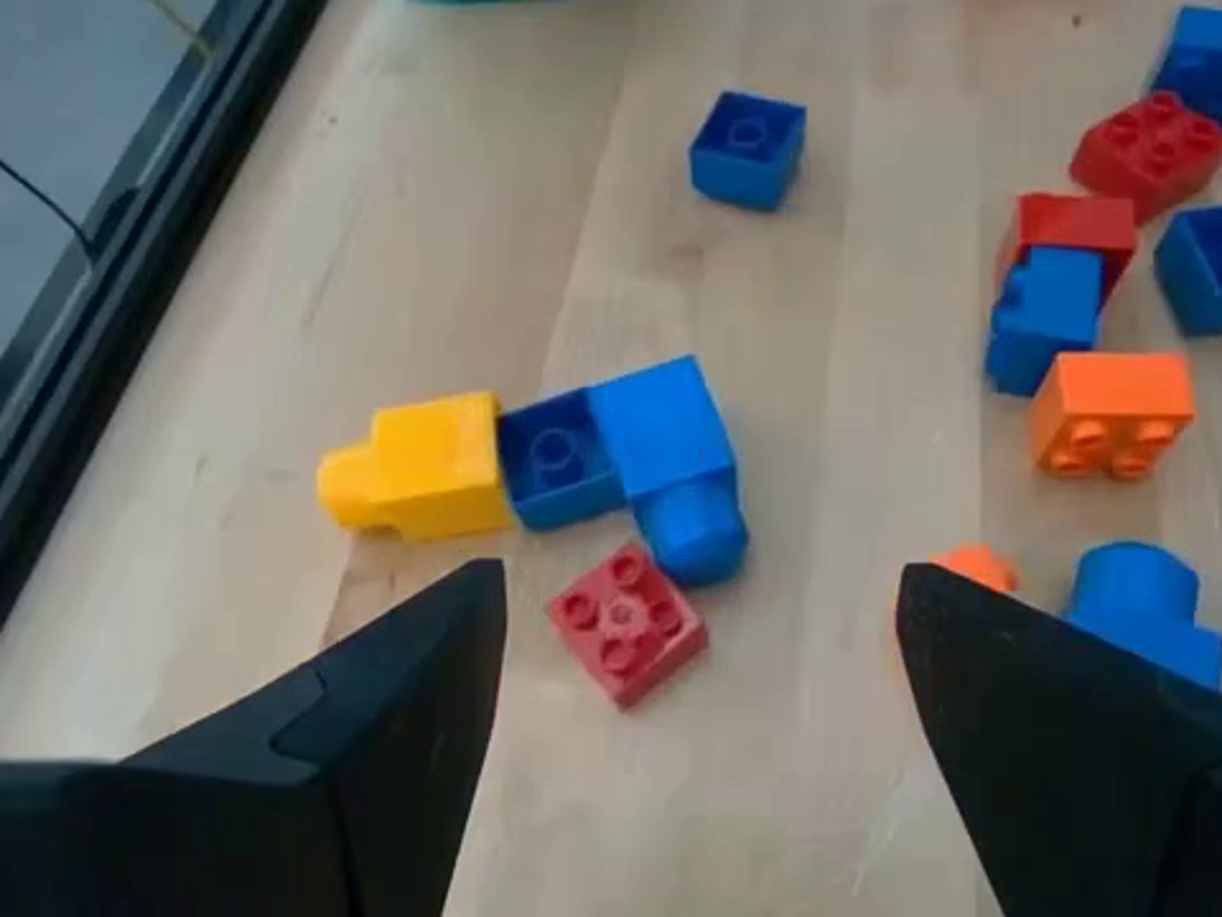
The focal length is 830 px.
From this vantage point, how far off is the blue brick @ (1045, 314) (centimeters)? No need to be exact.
approx. 23 centimeters

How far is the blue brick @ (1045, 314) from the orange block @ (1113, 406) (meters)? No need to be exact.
approx. 0.03 meters

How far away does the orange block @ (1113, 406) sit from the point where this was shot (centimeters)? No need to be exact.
approx. 21 centimeters

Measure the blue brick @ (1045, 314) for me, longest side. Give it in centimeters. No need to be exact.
approx. 4 centimeters

